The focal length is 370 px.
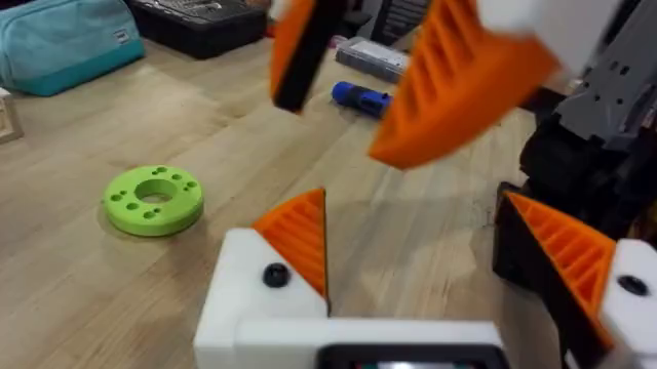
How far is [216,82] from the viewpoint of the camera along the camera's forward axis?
624 millimetres

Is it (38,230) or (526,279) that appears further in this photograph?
(526,279)

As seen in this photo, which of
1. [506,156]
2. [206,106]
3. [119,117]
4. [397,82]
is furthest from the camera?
[397,82]

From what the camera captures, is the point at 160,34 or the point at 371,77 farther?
the point at 371,77

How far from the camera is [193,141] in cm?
47.9

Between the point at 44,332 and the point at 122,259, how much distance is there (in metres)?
0.075

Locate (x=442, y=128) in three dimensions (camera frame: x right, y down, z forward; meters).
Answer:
(0.037, -0.019, 0.118)

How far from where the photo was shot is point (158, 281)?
1.025 ft

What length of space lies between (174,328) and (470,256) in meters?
0.317

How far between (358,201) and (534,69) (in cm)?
36.0

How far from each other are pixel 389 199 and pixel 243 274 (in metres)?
0.343

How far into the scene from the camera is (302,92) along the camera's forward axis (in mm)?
206

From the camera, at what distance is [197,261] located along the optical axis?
13.23 inches

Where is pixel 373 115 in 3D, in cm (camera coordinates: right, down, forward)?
(8.3, -12.8, 65.4)

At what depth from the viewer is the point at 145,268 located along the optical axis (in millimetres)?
319

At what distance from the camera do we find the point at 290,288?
0.492 ft

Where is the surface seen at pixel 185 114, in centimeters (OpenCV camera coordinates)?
(-19.7, -10.4, 52.5)

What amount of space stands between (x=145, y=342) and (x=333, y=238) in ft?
0.649

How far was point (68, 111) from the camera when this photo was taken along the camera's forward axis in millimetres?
471

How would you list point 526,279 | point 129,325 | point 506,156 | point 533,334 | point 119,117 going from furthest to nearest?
1. point 506,156
2. point 119,117
3. point 526,279
4. point 533,334
5. point 129,325

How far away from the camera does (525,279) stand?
40.3 cm

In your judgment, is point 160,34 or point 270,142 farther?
point 160,34

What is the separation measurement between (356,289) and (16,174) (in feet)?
1.156
